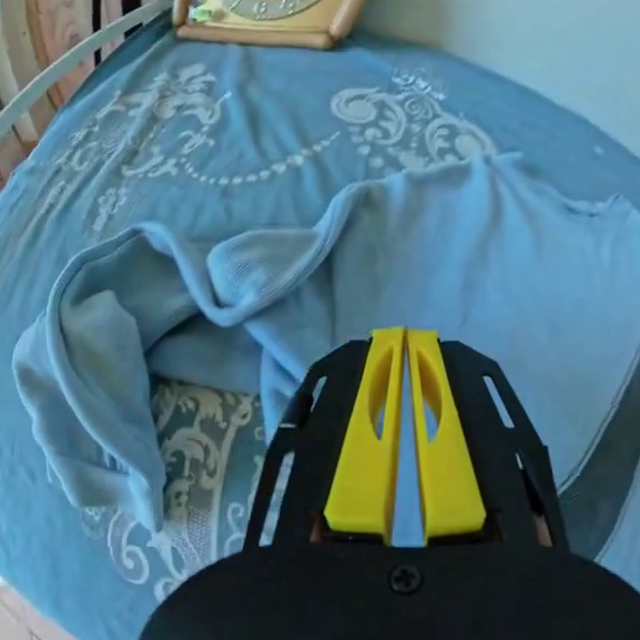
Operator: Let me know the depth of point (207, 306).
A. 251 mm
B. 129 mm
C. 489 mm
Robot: A.
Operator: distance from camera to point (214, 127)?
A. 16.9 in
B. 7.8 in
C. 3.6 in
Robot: A.
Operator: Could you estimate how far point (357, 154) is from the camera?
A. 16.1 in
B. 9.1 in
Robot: A.
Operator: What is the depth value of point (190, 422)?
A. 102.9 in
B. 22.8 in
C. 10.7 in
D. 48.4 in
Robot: C.
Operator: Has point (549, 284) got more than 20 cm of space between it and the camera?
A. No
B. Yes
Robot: B.
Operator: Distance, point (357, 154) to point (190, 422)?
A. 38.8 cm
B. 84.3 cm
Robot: A.
